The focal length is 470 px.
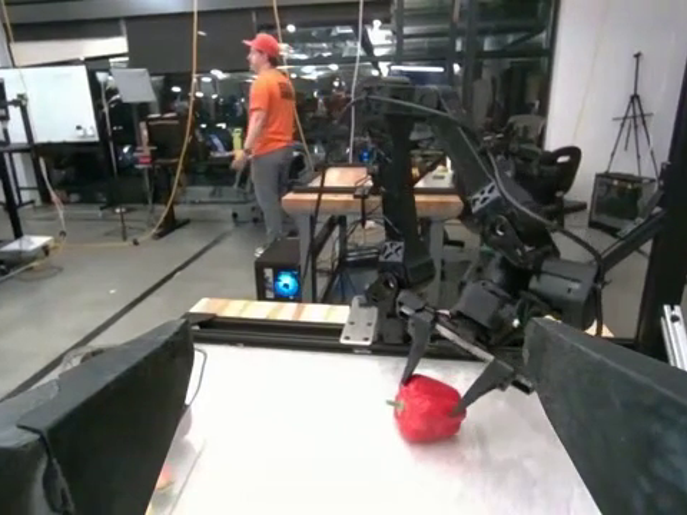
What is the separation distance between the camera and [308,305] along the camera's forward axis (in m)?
0.885

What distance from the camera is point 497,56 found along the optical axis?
4335 millimetres

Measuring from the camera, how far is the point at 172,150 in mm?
3793

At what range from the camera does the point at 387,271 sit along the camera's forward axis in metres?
0.650

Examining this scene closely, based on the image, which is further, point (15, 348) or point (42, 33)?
point (42, 33)

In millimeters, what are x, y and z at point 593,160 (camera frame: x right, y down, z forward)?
(2165, -840, 4146)

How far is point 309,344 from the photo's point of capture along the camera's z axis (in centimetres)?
74.6

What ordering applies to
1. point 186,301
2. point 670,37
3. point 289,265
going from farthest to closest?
point 670,37 → point 186,301 → point 289,265

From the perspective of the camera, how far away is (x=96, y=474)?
66 millimetres

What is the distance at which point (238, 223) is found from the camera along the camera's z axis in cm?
471.9

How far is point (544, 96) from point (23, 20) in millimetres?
5035

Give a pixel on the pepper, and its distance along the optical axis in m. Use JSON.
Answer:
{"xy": [430, 408], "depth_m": 0.519}

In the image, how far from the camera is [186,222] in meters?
4.780

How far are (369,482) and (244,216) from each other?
451.3 centimetres

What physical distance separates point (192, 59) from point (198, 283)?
8.045 ft

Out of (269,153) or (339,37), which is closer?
(269,153)

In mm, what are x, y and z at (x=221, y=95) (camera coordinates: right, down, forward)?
(-1188, -1570, 4421)

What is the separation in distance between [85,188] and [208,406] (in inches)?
188.32
